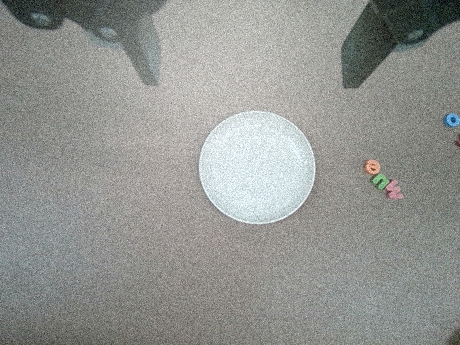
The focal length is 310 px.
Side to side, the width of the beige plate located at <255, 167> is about 20.2cm.
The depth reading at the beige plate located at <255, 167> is 55.3cm.
